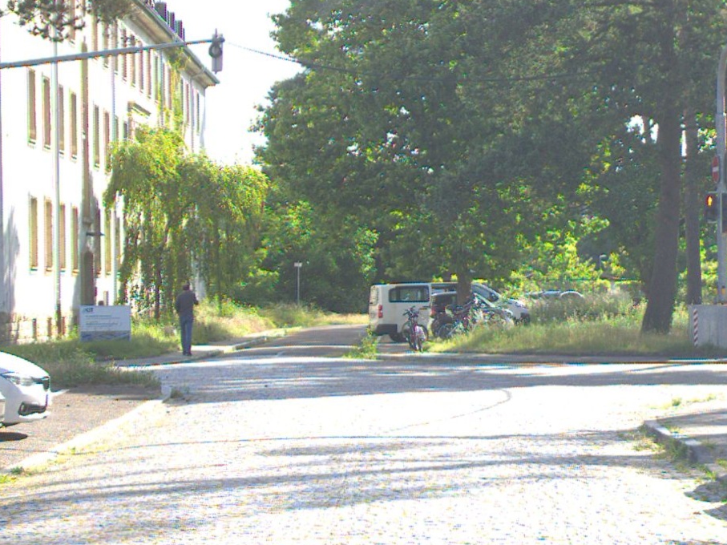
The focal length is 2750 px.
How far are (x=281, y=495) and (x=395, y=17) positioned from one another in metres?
60.0

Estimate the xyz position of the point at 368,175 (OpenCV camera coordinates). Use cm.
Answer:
(14, -275, 7828)

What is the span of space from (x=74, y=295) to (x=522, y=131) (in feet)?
44.6

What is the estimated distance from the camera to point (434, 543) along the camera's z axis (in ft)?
52.5

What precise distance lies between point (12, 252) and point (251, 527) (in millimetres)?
53749

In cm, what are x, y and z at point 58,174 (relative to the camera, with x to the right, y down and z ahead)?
(-835, -267, 7545)

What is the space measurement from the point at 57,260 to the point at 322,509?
186 feet

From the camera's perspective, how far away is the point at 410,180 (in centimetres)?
7798

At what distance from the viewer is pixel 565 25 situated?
66.0 meters

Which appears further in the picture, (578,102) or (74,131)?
(74,131)

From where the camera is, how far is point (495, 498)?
19.6 m

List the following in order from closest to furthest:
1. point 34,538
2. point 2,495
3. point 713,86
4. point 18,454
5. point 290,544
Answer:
1. point 290,544
2. point 34,538
3. point 2,495
4. point 18,454
5. point 713,86

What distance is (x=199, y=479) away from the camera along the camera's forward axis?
22167 millimetres

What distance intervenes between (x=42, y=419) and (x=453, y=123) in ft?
160

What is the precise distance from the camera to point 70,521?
1837cm

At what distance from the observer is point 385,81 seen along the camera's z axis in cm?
7678

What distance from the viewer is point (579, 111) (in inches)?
2643

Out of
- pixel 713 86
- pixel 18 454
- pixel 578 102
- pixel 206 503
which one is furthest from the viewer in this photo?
pixel 578 102

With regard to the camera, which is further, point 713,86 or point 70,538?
point 713,86

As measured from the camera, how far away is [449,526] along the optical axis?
17.2 meters

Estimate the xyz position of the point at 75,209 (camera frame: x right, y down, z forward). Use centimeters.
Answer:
(-825, -180, 7914)

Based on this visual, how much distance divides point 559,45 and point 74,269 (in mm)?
18534

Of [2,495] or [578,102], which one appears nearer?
[2,495]
